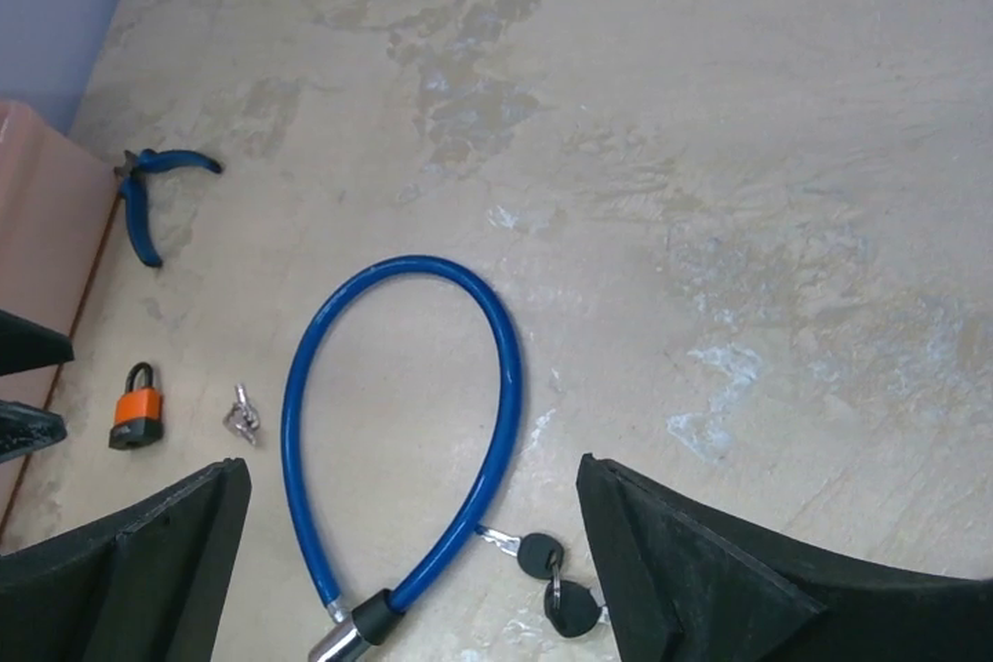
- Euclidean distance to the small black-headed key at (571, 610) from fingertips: 0.185 meters.
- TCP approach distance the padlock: 0.220 meters.
